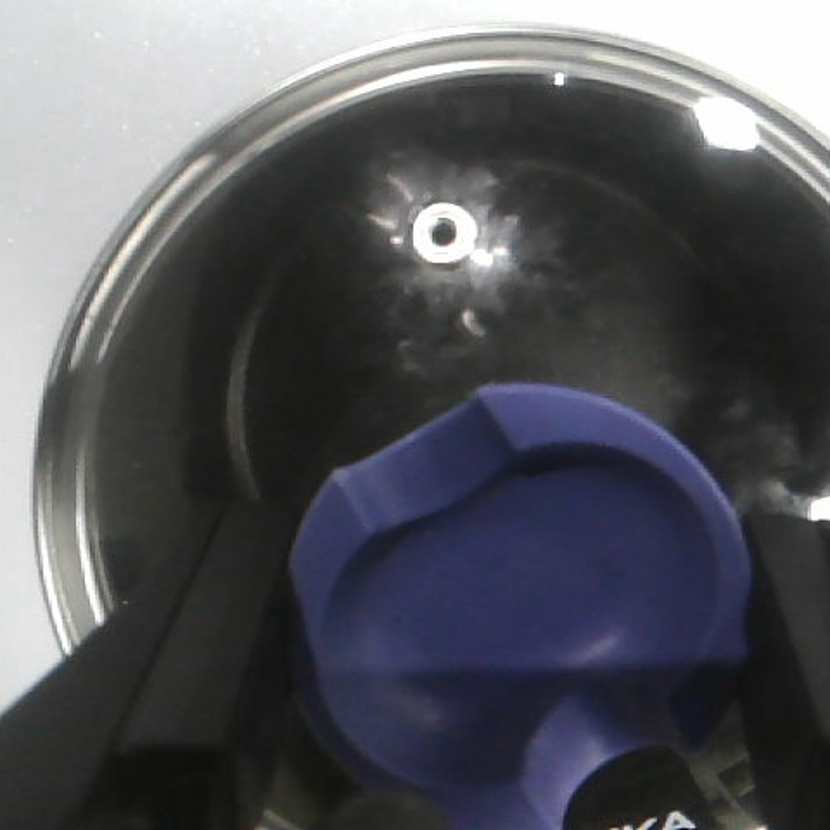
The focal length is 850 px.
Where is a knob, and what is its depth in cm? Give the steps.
Location: (526, 580)
Endpoints: (320, 731), (715, 482)
Span in pixels = sqrt((715 - 320)^2 + (731 - 482)^2) = 467 px
True span: about 5.4 cm
Depth = focal length * true span / span in pixels = 850 * 5.4 / 467 = 9.8 cm
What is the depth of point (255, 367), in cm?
23.7
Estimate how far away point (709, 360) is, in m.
0.251
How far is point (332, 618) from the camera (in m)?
0.099
